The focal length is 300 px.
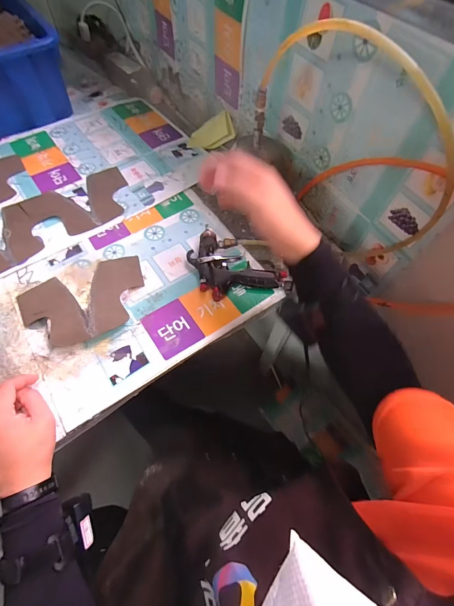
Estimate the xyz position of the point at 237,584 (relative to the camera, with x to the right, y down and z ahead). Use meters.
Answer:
(0.010, 0.254, 0.269)

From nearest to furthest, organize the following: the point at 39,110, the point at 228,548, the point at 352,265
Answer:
1. the point at 228,548
2. the point at 352,265
3. the point at 39,110

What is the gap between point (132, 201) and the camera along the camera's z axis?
1.978ft

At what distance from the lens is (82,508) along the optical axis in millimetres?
386

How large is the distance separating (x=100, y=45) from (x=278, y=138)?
760 mm

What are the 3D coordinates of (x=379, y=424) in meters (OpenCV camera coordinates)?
(0.166, 0.132, 0.323)

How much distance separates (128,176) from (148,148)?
103 millimetres

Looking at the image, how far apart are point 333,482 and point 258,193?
0.328m

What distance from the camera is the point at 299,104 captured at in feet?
1.615

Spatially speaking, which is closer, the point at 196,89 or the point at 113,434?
the point at 196,89

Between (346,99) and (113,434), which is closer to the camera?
(346,99)

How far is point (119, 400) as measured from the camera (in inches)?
16.46

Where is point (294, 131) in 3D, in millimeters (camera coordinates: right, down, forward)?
(121, -307, 534)

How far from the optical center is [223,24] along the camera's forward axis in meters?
0.545

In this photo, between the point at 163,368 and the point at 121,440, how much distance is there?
2.507 feet

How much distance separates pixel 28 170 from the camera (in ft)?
2.103

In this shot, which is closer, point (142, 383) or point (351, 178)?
point (142, 383)

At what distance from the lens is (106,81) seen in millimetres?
871

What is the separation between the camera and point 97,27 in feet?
3.007

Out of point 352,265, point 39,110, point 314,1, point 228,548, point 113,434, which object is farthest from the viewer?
point 113,434

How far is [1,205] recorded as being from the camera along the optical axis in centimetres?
58.6

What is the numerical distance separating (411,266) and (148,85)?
0.769 m

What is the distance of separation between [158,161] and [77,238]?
253 mm
